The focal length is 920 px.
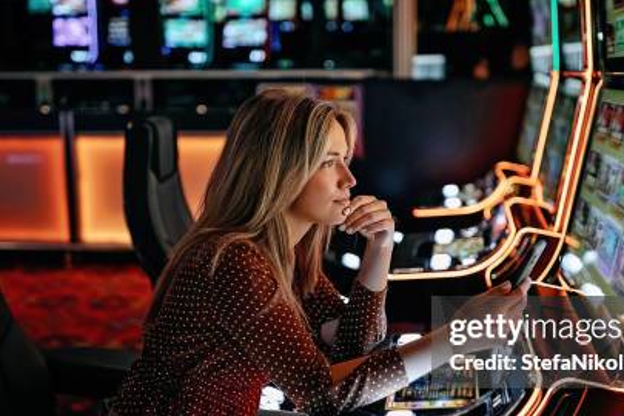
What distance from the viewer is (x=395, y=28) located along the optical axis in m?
7.24

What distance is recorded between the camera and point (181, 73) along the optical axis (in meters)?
7.75

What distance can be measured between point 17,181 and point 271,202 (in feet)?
13.5

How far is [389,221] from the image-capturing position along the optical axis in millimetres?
1578

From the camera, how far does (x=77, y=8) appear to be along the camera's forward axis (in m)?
7.92

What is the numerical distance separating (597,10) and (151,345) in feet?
4.05

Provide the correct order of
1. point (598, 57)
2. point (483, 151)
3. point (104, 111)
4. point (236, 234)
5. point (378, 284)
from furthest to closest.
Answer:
point (104, 111)
point (483, 151)
point (598, 57)
point (378, 284)
point (236, 234)

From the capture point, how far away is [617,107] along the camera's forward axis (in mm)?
1842

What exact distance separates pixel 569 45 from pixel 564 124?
0.25 meters

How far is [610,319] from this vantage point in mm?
1472

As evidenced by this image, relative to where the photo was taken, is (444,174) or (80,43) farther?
(80,43)

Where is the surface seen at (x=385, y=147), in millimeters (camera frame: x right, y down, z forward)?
(324, -266, 4025)

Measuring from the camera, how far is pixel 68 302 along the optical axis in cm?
455

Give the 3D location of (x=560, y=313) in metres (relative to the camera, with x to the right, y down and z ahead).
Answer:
(0.44, 0.19, 1.60)

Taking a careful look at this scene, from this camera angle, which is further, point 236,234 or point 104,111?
point 104,111

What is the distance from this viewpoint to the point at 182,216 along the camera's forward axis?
2.67m

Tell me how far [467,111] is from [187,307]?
2.74m

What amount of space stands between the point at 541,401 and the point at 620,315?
21 cm

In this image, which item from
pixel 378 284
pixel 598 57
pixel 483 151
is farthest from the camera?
pixel 483 151

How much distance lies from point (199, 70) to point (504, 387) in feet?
21.7

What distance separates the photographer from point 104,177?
5.18 m

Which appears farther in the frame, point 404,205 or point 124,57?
point 124,57

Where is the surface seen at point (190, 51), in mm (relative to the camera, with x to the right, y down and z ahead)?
(-1025, -1317, 7840)
